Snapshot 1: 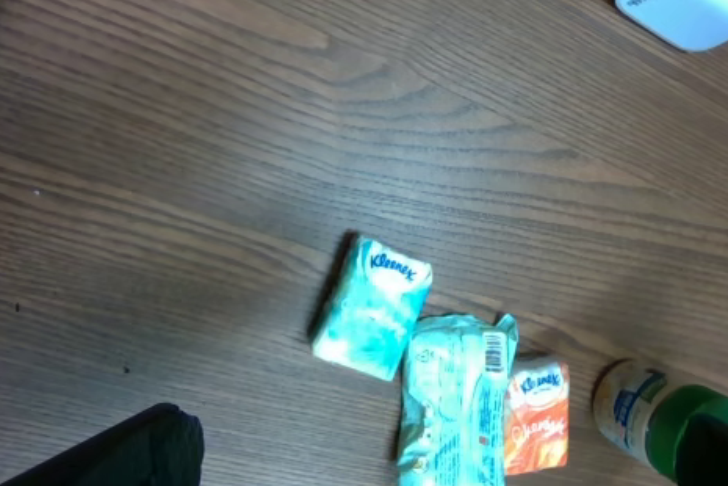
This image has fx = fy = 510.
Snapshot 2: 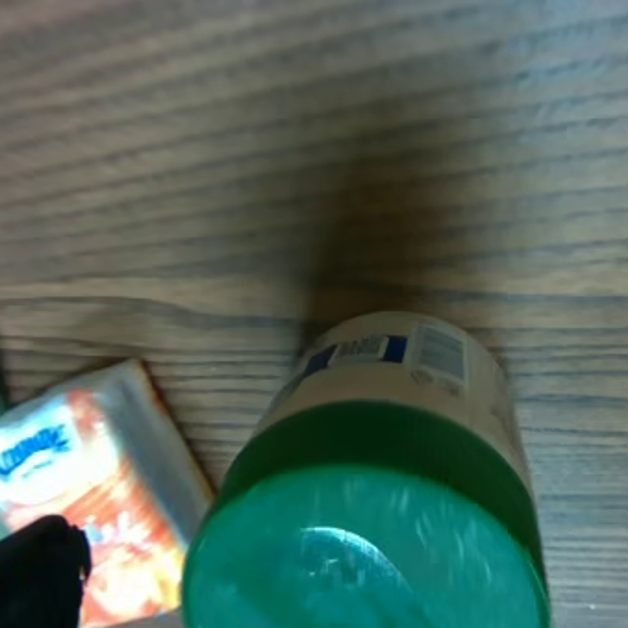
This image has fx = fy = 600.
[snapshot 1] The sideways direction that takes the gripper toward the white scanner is right.
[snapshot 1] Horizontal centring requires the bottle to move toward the left.
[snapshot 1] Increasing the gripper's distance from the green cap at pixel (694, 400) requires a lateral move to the left.
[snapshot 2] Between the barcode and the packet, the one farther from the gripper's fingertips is the packet.
